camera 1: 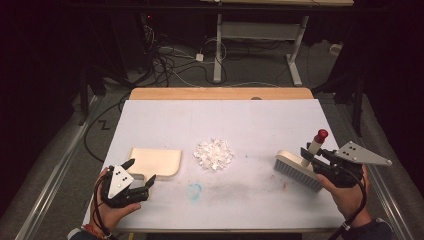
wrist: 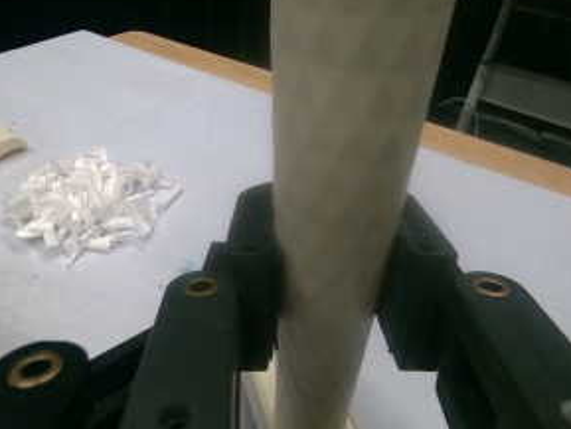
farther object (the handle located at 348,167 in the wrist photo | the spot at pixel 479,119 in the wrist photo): spot at pixel 479,119 in the wrist photo
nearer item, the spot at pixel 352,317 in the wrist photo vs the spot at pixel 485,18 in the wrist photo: spot at pixel 352,317 in the wrist photo
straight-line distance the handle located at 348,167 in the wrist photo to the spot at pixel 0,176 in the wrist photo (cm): 39.3
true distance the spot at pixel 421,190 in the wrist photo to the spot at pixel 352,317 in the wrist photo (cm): 32.1
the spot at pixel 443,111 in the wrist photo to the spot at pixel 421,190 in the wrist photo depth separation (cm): 137.4
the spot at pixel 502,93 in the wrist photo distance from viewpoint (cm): 155.4
